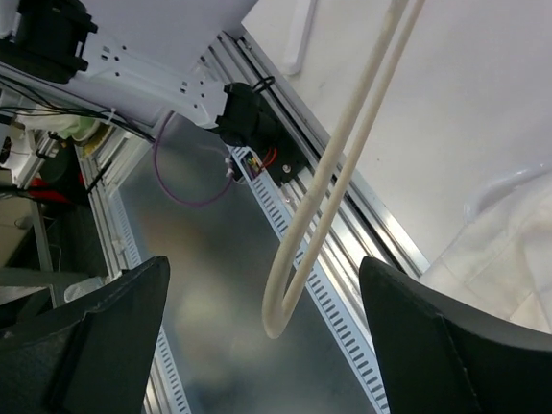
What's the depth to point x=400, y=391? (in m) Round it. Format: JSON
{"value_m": 0.10}
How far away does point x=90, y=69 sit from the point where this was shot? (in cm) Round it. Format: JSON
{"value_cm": 44}
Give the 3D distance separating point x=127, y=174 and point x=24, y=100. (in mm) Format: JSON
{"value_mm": 290}
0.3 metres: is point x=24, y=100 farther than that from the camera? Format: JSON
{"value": true}
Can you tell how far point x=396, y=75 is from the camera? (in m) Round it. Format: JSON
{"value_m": 0.56}
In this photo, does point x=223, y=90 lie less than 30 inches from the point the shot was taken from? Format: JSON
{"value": true}
